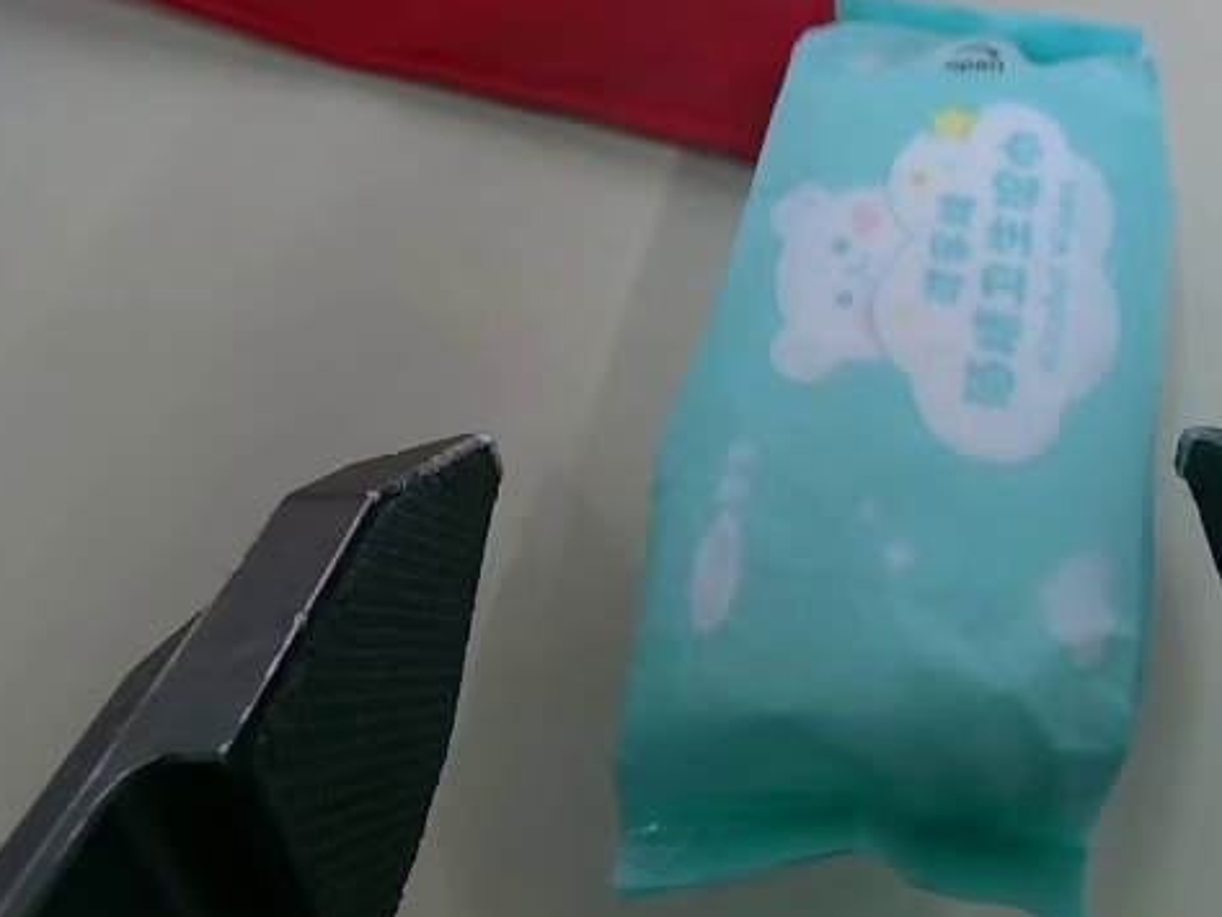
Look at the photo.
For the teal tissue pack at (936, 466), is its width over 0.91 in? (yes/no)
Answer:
yes
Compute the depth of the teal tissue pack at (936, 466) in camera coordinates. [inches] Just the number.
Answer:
3.7
